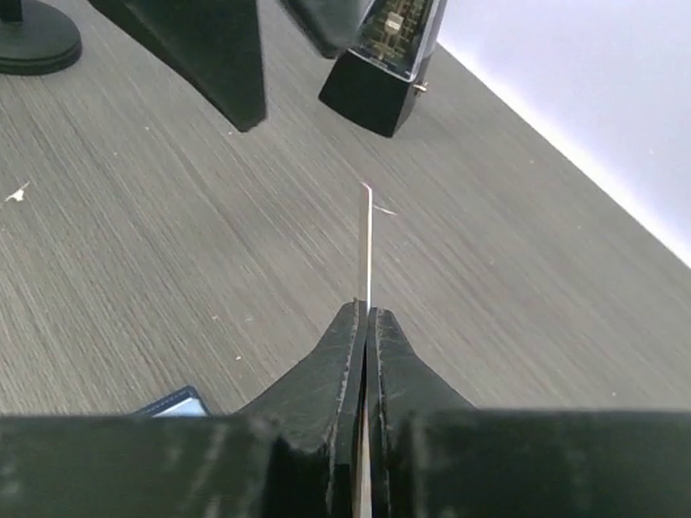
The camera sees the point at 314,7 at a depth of 144 mm.
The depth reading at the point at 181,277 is 404 mm.
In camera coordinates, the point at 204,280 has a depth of 410 mm.
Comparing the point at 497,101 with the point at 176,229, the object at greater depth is the point at 497,101.
